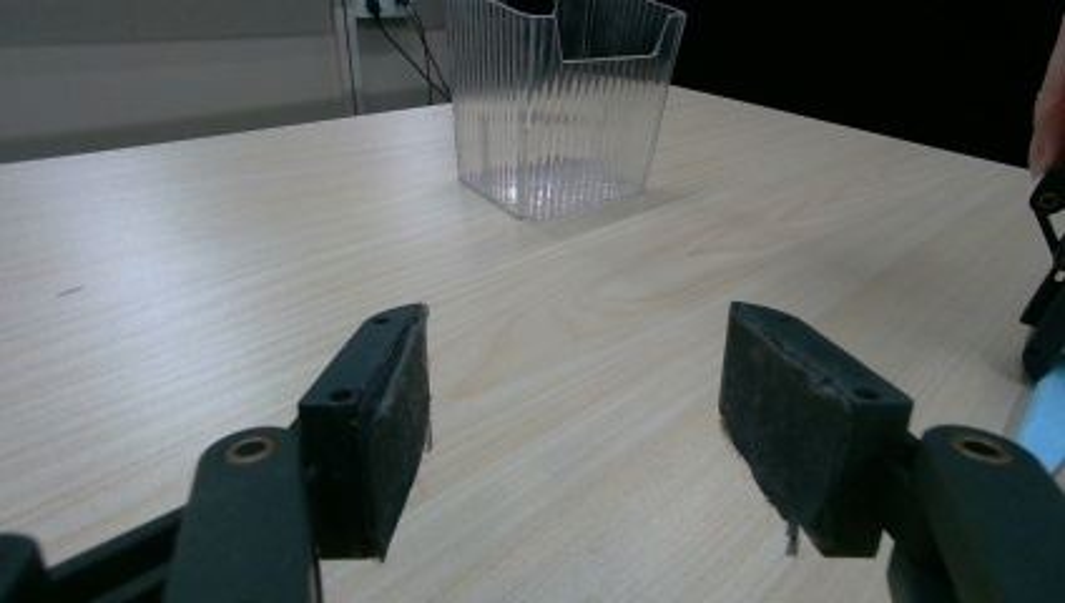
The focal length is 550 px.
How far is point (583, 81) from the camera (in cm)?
27.9
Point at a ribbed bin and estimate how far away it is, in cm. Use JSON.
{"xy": [561, 74], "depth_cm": 27.0}
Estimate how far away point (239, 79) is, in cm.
140.9
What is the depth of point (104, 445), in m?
0.161
